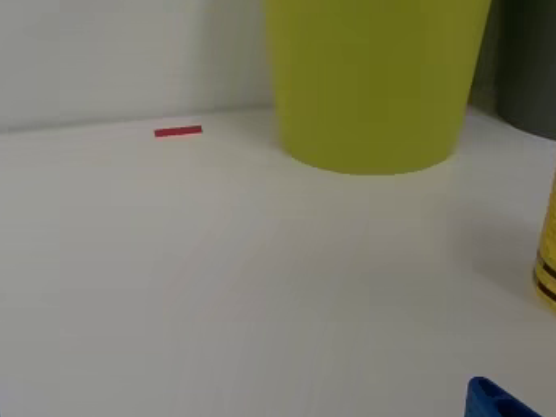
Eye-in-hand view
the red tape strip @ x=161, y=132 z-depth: 0.604 m
